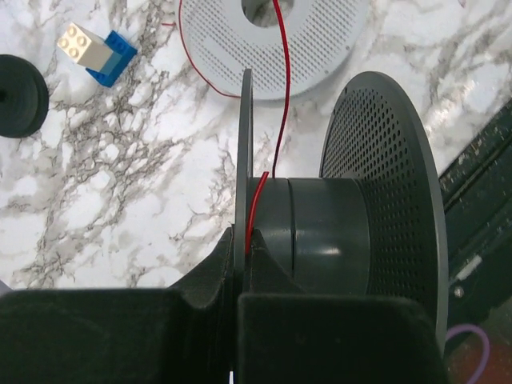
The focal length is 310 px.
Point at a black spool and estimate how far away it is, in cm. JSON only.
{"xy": [24, 91], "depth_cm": 42.9}
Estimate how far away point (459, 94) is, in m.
0.358
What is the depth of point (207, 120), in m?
0.410
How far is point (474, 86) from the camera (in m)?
0.354
